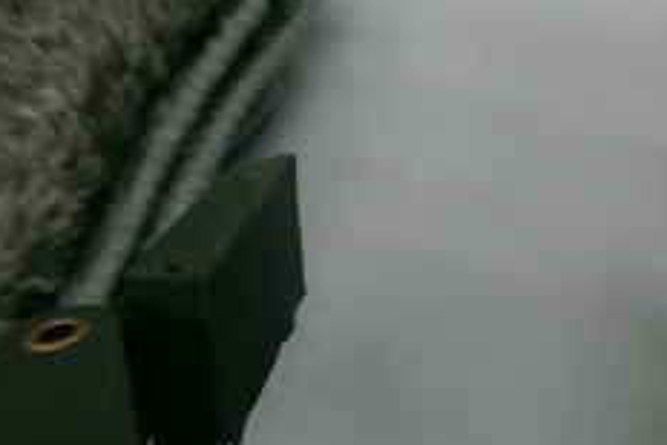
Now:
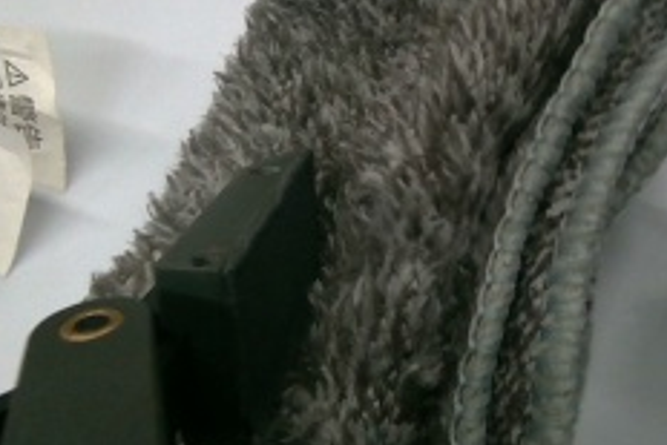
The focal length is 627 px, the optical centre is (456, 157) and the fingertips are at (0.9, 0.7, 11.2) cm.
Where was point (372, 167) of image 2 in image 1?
[26, 104]
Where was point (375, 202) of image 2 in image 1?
[28, 134]
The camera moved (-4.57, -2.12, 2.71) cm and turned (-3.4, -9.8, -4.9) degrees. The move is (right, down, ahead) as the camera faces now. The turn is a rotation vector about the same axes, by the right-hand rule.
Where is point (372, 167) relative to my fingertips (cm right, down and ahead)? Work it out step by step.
Same point in image 1: (26, 104)
Lens distortion: small
Without the rotation = (26, 104) rotated by (3.4, 9.8, 4.9) degrees = (173, 44)
Disparity in x = 173 - 372 = -199 px
Pixels from centre = 173 - 456 = -283 px
Depth = (focal length * move right - pixels from centre * move ahead) / disparity = (627 * (-4.57) - (-283) * 2.71) / (-199) = (-2865.39 - (-766.93)) / (-199) = -2098.46 / (-199) = 10.5 cm
Right of the camera = (x - centre x) * depth / focal length = (372 - 456) * 10.5 / 627 = -1.4 cm
Down from the camera = (y - centre y) * depth / focal length = (167 - 157) * 10.5 / 627 = 0.2 cm
From the fingertips = (right, down, depth) - fingertips = (-1.4, 0.2, 10.5) - (0.9, 0.7, 11.2) = (-2.3, -0.5, -0.7) cm
Would closing now pinch that exact spot? maybe
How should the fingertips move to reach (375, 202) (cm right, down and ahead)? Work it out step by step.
Same point in image 1: (28, 134)
Lens distortion: small
Without the rotation = (28, 134) rotated by (3.4, 9.8, 4.9) degrees = (173, 71)
Disparity in x = 173 - 375 = -202 px
Pixels from centre = 173 - 456 = -283 px
Depth = (focal length * move right - pixels from centre * move ahead) / disparity = (627 * (-4.57) - (-283) * 2.71) / (-202) = (-2865.39 - (-766.93)) / (-202) = -2098.46 / (-202) = 10.4 cm
Right of the camera = (x - centre x) * depth / focal length = (375 - 456) * 10.4 / 627 = -1.3 cm
Down from the camera = (y - centre y) * depth / focal length = (202 - 157) * 10.4 / 627 = 0.7 cm
From the fingertips = (right, down, depth) - fingertips = (-1.3, 0.7, 10.4) - (0.9, 0.7, 11.2) = (-2.2, 0.0, -0.8) cm
Would closing now pinch that exact spot? maybe
